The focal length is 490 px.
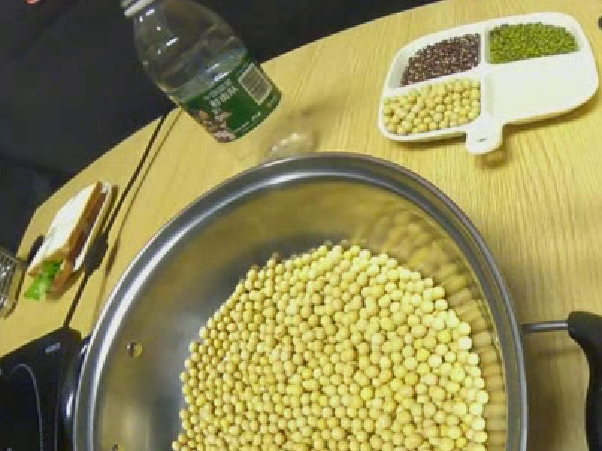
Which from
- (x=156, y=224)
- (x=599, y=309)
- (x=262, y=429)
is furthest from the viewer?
(x=156, y=224)

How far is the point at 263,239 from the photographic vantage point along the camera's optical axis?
29.8 centimetres

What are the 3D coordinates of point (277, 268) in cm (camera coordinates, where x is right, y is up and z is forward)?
(-1.5, -2.9, 29.9)

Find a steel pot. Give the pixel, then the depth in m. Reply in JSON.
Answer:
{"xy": [144, 383], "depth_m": 0.296}

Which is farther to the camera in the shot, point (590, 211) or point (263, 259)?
point (263, 259)

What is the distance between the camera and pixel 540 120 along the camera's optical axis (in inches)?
10.72

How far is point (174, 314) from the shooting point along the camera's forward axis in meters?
0.31

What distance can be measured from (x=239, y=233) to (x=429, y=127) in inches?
5.42

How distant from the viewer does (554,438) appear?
16.0cm

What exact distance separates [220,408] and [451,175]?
0.21 meters

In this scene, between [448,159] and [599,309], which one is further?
[448,159]

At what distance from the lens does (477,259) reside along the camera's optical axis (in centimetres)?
15.3

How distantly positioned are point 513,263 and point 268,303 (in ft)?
0.48

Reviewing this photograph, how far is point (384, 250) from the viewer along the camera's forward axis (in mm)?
253

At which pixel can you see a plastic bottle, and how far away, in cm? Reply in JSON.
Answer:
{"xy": [199, 69], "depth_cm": 30.0}

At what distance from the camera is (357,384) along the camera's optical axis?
22.7cm

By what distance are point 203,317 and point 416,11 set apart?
403mm

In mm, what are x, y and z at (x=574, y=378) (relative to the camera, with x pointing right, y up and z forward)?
(115, -74, 169)

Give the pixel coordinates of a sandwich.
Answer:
(64, 233)

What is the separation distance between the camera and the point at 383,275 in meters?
0.25
